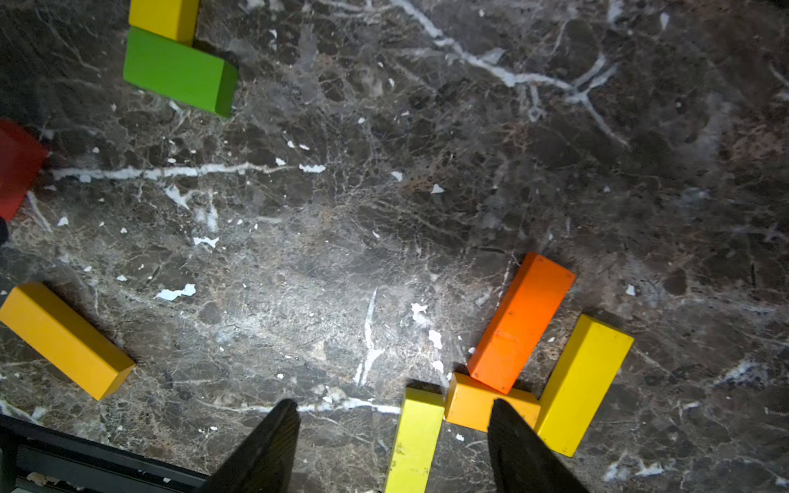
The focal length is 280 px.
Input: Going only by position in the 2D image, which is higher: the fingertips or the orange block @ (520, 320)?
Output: the orange block @ (520, 320)
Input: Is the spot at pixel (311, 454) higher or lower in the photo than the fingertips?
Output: lower
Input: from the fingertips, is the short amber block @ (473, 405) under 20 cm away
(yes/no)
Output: yes
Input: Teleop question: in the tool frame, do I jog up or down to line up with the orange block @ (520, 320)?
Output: down
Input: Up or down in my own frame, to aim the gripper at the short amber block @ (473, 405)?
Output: down
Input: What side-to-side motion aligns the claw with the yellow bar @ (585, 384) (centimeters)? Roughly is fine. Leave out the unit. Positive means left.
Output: -13
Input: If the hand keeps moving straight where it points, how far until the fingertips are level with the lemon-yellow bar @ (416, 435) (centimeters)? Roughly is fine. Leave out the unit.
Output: 6
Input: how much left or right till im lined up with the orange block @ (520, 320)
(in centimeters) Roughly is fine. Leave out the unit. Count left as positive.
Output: -8
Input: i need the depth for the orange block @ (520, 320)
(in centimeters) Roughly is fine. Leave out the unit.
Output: 18
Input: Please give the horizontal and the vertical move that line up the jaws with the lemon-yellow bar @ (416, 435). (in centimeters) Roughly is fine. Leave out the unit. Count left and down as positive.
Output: (-2, +11)
